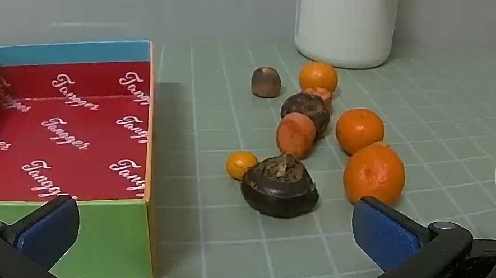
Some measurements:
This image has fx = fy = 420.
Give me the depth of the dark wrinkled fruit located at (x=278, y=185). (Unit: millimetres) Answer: 257 mm
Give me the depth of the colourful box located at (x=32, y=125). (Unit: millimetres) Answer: 355 mm
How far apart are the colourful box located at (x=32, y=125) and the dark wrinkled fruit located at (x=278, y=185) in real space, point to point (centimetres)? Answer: 23.0 cm
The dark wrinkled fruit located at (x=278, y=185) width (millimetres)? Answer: 44 mm
